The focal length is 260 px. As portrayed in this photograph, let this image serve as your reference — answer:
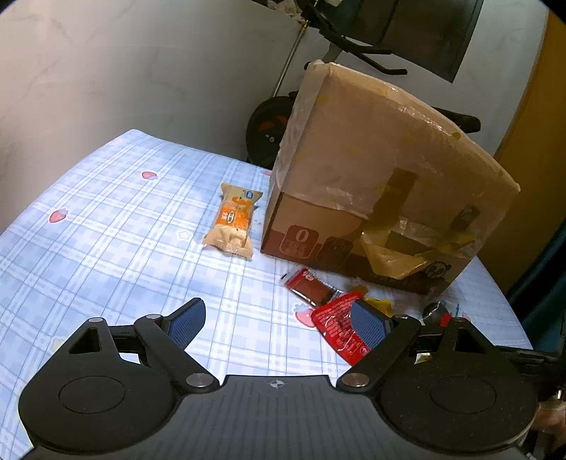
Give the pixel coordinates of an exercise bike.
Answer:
(269,127)

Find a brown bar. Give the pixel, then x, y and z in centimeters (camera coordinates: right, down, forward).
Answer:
(310, 285), at (2.9, 5.3, 29.6)

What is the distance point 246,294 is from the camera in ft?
0.859

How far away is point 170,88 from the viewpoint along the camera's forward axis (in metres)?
0.922

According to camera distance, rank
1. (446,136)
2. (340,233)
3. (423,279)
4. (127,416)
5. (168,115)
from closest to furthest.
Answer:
(127,416)
(446,136)
(340,233)
(423,279)
(168,115)

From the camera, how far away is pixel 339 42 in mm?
809

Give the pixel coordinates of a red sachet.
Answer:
(336, 327)

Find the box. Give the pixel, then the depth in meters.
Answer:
[371,177], 0.248 meters

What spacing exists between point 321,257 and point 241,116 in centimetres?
130.0

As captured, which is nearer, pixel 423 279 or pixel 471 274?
pixel 423 279

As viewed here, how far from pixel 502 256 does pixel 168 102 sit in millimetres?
1365

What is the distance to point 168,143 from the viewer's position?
48.3 cm

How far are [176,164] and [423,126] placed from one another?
379mm

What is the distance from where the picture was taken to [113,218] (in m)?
0.275

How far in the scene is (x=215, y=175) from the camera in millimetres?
433

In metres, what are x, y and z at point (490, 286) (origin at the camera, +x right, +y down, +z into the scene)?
(0.476, 0.111, 0.471)

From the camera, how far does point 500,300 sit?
43.9 centimetres

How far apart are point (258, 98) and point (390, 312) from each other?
56.23 inches

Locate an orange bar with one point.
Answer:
[234, 219]

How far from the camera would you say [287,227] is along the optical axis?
292 millimetres

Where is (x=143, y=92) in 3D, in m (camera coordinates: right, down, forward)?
(-0.551, -0.574, 0.830)

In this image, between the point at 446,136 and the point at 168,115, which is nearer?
the point at 446,136
